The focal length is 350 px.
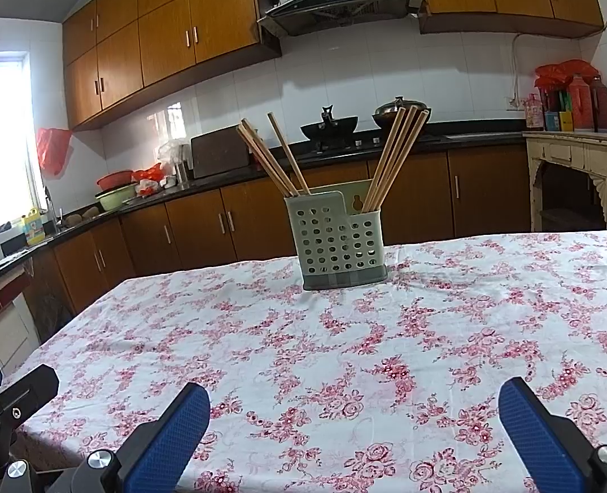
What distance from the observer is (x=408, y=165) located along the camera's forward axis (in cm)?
155.0

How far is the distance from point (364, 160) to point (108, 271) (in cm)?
155.4

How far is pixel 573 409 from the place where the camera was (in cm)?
19.2

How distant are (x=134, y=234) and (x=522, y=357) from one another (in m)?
2.149

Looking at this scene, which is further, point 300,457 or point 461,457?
point 300,457

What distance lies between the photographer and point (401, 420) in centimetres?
24.4

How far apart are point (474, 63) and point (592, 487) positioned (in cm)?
233.5

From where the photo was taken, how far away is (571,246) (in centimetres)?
47.8

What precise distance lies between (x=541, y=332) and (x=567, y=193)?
1535mm

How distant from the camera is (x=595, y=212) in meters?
1.101

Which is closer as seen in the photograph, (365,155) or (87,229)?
(365,155)

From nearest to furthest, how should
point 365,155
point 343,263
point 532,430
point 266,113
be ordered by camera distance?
point 532,430 → point 343,263 → point 365,155 → point 266,113

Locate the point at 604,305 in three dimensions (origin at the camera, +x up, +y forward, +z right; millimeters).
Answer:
(-61, 297, 356)

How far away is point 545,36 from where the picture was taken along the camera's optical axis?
5.162ft

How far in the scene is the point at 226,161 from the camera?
7.400 feet

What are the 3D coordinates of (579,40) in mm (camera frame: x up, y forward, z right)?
(1491, 1480, 1749)

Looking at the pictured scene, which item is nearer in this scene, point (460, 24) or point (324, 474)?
point (324, 474)

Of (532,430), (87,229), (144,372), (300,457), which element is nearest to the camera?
(532,430)

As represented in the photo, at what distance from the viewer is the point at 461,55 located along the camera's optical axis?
178.6cm

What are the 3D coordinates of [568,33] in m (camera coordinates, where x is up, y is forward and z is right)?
(1.455, 1.425, 1.584)

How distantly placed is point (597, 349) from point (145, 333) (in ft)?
1.951

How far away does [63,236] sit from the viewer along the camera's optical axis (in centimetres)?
153.4

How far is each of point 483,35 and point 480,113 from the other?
543mm
